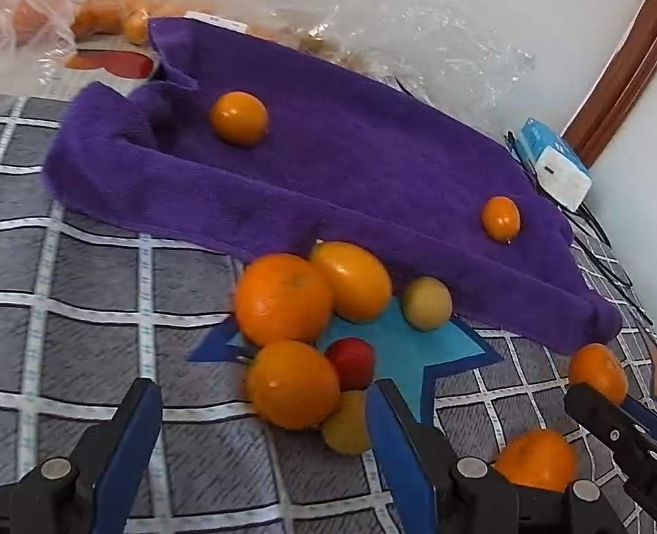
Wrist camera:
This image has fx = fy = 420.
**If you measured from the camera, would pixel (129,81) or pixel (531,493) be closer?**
pixel (531,493)

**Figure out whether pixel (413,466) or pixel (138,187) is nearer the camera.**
pixel (413,466)

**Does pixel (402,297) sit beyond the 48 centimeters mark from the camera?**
nope

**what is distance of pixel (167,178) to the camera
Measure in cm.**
15.5 centimeters

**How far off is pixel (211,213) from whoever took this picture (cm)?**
17.0 centimeters

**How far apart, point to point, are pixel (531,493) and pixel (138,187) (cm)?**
16.8 centimeters

